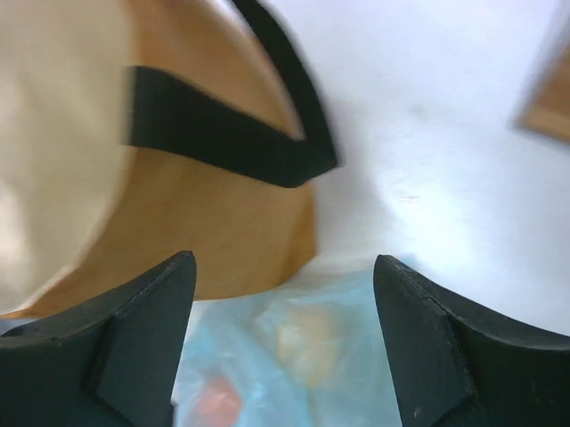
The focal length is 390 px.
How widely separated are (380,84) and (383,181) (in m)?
0.112

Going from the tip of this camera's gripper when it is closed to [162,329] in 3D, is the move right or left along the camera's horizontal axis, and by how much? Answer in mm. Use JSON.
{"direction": "left", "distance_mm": 35}

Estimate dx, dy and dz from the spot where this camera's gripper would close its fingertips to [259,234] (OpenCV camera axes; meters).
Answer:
(-0.019, -0.001, 0.159)

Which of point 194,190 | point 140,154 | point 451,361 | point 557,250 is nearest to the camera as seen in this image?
point 451,361

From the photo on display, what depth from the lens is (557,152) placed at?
0.354m

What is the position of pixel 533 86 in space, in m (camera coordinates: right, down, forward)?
(0.242, -0.123, 0.368)

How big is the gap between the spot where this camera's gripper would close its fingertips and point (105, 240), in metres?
0.091

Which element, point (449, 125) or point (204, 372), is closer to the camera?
point (449, 125)

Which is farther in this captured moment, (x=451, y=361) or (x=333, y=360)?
(x=333, y=360)

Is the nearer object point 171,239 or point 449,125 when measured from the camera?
point 171,239

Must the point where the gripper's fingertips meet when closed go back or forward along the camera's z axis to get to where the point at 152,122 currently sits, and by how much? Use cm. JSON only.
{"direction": "forward", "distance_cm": 2.4}

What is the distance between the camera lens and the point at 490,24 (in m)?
0.391

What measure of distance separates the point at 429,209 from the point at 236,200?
0.226m

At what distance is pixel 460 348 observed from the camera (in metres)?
0.075

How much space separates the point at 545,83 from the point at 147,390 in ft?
1.357

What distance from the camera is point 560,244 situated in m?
0.344

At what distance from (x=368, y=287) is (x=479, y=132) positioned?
0.630 feet

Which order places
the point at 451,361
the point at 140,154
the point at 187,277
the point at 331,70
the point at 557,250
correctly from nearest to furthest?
the point at 451,361 → the point at 187,277 → the point at 140,154 → the point at 557,250 → the point at 331,70

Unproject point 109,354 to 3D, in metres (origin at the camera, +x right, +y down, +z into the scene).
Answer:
(-0.036, 0.029, 0.079)

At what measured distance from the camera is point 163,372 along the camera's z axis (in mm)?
113

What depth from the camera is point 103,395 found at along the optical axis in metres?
0.077

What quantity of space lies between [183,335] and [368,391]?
264 millimetres

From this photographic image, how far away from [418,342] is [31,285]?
0.188 metres

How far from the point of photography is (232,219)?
0.262m

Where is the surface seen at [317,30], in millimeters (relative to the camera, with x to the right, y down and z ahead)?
(40, -223, 468)

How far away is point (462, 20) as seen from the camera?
1.320 ft

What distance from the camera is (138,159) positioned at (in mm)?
175
